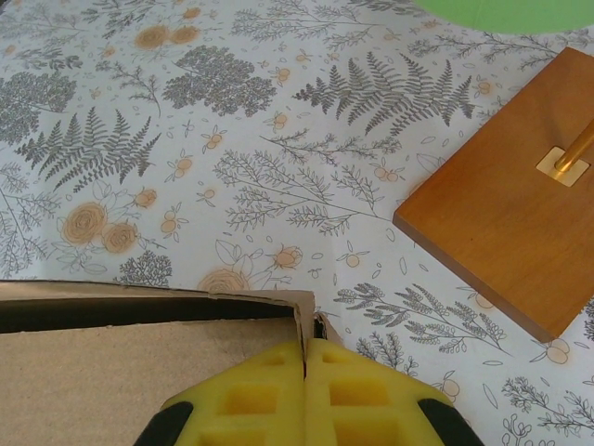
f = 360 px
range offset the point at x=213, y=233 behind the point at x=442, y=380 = 69 millimetres
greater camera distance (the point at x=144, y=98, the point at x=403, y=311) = the point at x=144, y=98
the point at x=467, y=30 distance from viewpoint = 345 millimetres
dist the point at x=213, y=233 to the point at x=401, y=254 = 143 millimetres
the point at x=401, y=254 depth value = 256 millimetres
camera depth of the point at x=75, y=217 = 314 millimetres
